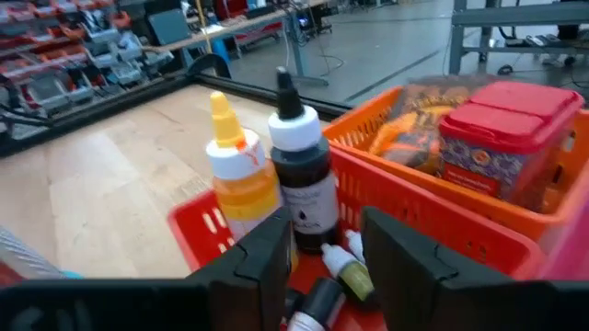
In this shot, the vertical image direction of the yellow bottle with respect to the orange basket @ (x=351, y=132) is down.
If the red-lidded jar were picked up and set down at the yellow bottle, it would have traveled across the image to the left.
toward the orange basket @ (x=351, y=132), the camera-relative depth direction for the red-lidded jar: farther
